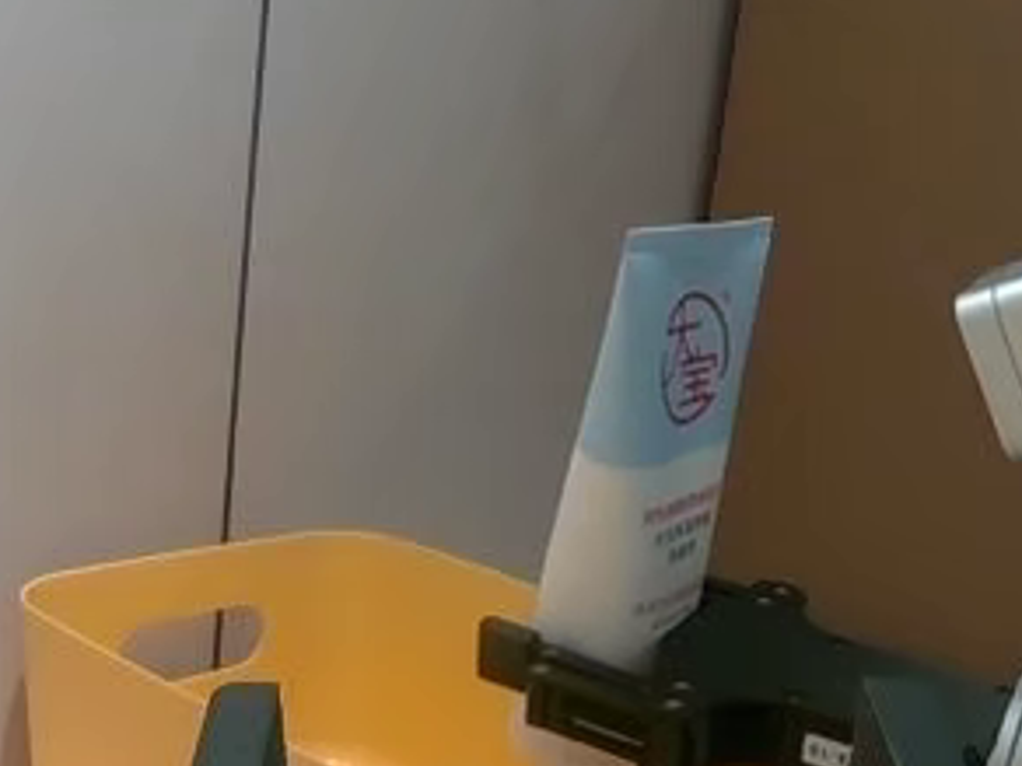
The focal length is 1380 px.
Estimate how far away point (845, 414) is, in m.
0.927
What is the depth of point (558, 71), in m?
0.792
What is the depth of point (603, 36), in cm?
82.4
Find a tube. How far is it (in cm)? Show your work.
Position in the image: (635, 529)
Edge pixels: (603, 660), (700, 227)
Apparent size = √((700 - 603)² + (660 - 227)²) = 444 px
True size ≈ 12.7 cm
Distance = focal length × true size / apparent size = 1380 × 12.7 / 444 = 39.5 cm
